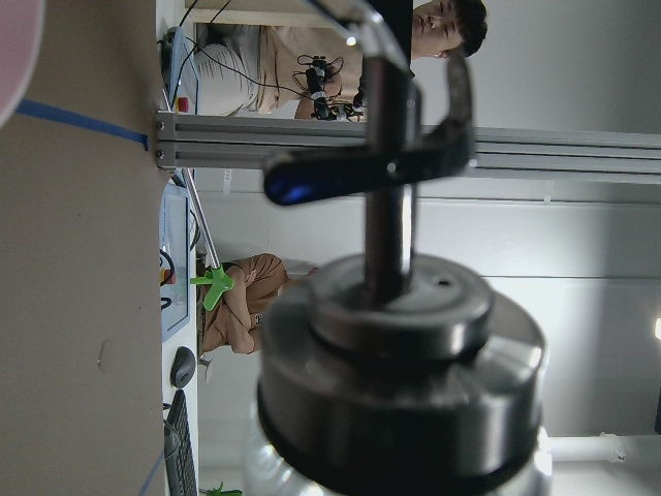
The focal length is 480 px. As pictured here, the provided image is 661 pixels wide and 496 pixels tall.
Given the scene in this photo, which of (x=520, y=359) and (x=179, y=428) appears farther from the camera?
(x=179, y=428)

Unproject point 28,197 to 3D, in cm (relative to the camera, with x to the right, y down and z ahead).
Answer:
(-19.4, -3.1, 30.5)

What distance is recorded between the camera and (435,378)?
0.471 feet

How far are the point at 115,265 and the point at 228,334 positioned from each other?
1770 mm

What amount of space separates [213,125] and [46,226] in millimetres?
263

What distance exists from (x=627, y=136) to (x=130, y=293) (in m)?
0.617

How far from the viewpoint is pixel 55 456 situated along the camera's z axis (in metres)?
0.348

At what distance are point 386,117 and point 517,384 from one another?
9.3cm

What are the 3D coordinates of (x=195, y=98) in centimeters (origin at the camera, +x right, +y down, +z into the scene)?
(-31.8, -34.5, 111.6)

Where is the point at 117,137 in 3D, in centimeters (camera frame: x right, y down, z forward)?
(-20.3, -10.3, 45.1)

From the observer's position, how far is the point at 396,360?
14.7 centimetres

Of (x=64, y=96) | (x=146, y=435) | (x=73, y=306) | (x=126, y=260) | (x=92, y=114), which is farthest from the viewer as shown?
(x=146, y=435)

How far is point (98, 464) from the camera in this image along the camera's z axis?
426 mm

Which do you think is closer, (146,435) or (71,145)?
(71,145)

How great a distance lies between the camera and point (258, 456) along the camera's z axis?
0.164 meters

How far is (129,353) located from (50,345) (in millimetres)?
166

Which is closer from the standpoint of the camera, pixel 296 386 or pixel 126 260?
pixel 296 386

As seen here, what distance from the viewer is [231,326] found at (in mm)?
2150

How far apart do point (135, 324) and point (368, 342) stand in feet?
1.416

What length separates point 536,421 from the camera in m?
0.160

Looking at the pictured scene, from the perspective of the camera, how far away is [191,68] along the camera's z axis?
106.1 centimetres

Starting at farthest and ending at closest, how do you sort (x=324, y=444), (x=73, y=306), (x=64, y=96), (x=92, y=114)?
(x=92, y=114)
(x=73, y=306)
(x=64, y=96)
(x=324, y=444)

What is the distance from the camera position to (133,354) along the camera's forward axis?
0.512 meters
